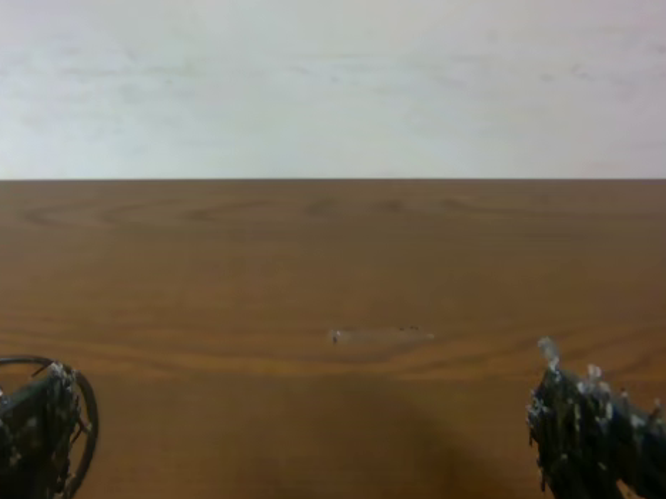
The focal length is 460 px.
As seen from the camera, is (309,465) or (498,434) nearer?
(309,465)

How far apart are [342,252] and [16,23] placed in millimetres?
462

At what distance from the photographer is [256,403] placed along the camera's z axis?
0.986 feet

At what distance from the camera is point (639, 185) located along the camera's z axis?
24.75 inches

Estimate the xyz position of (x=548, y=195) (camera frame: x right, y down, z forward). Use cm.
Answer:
(26.5, -6.7, 59.5)

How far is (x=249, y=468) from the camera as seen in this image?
26.1cm

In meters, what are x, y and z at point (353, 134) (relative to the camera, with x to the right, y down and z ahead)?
(0.025, -0.147, 0.594)

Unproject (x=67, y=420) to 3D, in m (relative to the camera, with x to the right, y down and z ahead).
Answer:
(-0.056, 0.036, 0.092)

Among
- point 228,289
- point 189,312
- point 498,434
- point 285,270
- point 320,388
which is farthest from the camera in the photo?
point 285,270

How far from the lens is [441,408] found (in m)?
0.30

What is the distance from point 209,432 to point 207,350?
7.3cm

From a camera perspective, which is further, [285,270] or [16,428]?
[285,270]

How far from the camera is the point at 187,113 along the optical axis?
0.56m

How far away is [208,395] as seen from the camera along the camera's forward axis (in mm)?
303

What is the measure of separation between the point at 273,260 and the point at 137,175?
282 millimetres

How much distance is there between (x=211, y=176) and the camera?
2.002ft

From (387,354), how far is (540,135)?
16.12 inches

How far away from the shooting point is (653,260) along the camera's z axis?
47.1 centimetres

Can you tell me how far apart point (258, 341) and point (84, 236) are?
257 millimetres

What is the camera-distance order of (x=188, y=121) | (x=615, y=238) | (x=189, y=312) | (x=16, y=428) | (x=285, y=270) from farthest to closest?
1. (x=188, y=121)
2. (x=615, y=238)
3. (x=285, y=270)
4. (x=189, y=312)
5. (x=16, y=428)

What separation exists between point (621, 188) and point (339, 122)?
1.221ft

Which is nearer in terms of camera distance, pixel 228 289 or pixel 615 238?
pixel 228 289

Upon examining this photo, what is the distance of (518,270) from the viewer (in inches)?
17.60
